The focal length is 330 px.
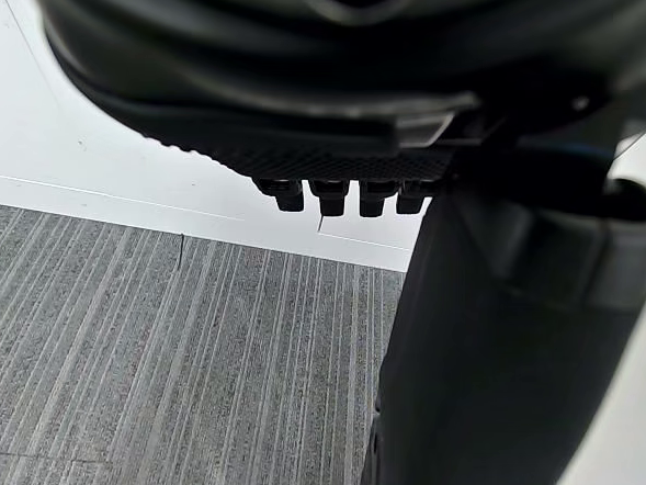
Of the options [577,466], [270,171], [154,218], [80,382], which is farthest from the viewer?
[154,218]

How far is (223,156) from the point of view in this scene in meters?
0.071

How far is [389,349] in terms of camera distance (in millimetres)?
71

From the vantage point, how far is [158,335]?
589 mm

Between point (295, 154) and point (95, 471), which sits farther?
point (95, 471)

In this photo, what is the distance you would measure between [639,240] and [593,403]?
0.080ft

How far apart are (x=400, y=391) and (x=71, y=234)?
2.588 ft

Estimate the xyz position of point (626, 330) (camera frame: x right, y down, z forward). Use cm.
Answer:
(4.2, 1.2, 4.1)

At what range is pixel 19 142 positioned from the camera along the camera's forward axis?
0.546 metres

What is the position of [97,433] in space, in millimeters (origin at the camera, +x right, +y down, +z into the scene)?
(-333, 284, 490)

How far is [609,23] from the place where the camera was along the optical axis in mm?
37

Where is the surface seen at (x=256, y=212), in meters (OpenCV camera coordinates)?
(-0.121, -0.055, 0.618)

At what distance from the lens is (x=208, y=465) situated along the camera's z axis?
0.487m

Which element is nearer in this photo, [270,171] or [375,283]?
[270,171]

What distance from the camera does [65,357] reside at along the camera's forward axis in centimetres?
54.5

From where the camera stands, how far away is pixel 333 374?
1.947 feet

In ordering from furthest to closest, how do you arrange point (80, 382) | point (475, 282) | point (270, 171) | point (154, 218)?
point (154, 218), point (80, 382), point (270, 171), point (475, 282)

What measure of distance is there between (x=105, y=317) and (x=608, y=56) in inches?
27.76

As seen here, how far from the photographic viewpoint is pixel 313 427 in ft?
1.767

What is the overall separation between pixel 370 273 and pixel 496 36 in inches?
27.47

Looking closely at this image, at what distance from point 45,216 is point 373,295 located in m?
0.670

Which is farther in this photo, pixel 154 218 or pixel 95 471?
pixel 154 218

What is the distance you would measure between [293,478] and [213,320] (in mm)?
300
